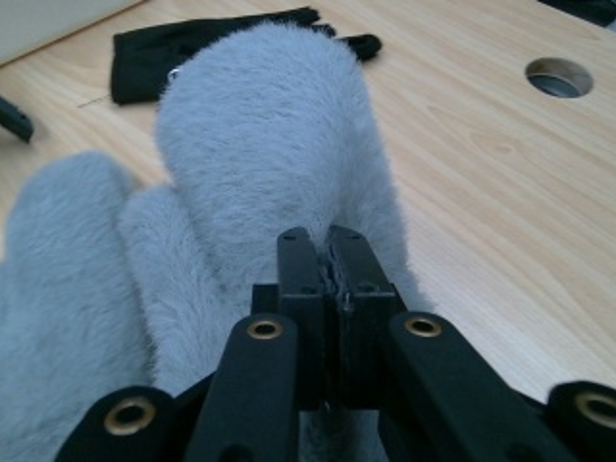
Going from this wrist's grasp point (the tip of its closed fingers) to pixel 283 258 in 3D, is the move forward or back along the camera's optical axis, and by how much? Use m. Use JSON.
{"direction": "back", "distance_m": 0.021}

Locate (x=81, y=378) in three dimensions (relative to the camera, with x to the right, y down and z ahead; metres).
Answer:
(-0.102, 0.066, 0.181)

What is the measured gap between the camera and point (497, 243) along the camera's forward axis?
0.850ft

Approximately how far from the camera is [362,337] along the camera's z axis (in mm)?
77

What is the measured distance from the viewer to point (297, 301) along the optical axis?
7.6cm

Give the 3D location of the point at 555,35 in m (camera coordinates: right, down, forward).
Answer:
(0.212, -0.168, 0.371)

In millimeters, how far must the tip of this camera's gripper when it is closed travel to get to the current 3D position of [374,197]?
53

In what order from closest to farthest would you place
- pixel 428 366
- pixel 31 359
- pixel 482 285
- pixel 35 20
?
1. pixel 428 366
2. pixel 31 359
3. pixel 482 285
4. pixel 35 20

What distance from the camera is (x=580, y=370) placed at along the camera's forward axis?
0.220m

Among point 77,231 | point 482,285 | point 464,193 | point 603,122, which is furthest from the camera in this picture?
point 603,122

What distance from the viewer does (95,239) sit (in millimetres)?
221

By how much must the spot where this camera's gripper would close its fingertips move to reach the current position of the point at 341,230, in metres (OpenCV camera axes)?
(0.007, -0.007, 0.003)

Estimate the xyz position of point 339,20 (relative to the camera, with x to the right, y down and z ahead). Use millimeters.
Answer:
(29, -194, 386)

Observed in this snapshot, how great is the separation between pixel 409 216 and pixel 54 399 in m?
0.214

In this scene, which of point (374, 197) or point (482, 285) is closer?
point (374, 197)

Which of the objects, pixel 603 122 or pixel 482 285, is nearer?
pixel 482 285

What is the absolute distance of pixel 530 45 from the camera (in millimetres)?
363

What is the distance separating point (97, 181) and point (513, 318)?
0.817 ft

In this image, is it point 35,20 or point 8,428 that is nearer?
point 8,428

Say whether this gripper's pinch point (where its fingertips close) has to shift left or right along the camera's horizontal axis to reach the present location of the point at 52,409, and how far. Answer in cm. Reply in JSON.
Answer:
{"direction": "left", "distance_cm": 11.3}

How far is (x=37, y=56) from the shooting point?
356 millimetres

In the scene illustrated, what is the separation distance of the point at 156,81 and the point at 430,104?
0.689 ft

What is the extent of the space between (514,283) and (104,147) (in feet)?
0.941

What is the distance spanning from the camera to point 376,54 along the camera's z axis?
0.357 meters

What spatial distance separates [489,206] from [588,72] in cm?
17.0

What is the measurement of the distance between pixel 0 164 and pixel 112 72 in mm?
109

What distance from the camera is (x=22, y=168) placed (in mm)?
286
